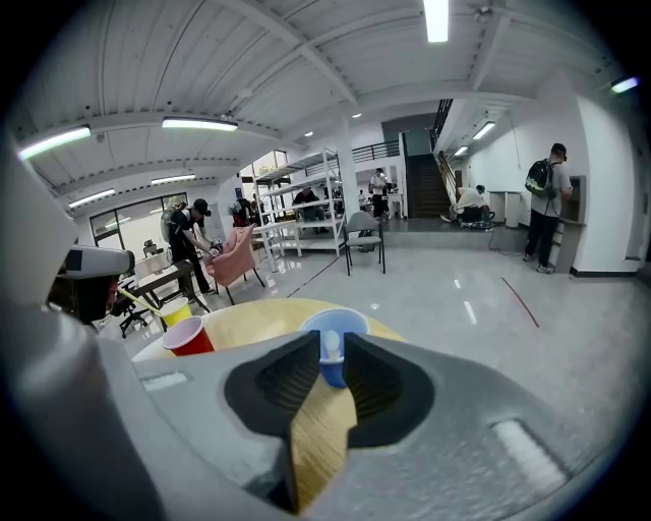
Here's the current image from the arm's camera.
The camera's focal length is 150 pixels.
depth at the blue plastic cup (meters)	0.17
